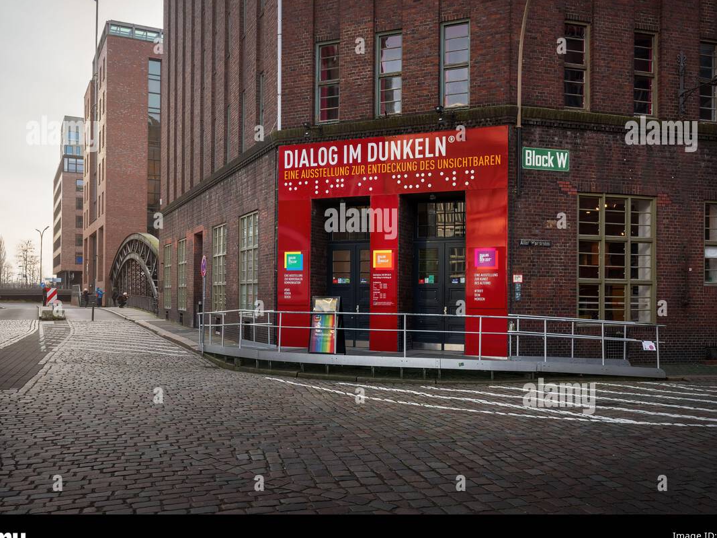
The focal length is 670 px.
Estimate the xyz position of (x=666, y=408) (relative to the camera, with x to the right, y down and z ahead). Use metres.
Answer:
(4.91, 2.22, 10.74)

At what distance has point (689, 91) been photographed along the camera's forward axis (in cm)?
1730

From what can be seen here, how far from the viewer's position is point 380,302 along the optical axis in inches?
694

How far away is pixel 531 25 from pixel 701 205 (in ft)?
21.7

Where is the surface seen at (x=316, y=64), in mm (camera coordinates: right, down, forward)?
(-1206, -5818, 19060)

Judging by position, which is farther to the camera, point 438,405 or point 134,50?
point 134,50

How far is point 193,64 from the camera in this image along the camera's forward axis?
31559 mm

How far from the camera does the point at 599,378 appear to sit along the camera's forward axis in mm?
14729

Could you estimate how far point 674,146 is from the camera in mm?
17556

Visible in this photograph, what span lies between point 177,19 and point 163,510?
115 feet

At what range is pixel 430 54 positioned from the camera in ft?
57.0

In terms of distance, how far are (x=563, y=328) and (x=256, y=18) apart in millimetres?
13913

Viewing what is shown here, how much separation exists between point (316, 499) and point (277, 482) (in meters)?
0.63

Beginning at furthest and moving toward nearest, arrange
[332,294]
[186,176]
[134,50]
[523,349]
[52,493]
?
[134,50] → [186,176] → [332,294] → [523,349] → [52,493]

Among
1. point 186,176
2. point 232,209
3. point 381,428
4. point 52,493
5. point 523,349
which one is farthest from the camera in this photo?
point 186,176

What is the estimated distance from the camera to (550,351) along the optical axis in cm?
1627

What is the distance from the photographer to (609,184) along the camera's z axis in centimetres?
1696

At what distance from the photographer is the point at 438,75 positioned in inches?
683

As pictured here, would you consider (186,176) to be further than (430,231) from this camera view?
Yes

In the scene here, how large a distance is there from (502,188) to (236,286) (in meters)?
10.8

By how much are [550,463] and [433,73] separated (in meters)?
12.6

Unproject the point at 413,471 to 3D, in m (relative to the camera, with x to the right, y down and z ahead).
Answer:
(0.54, 1.98, 6.63)
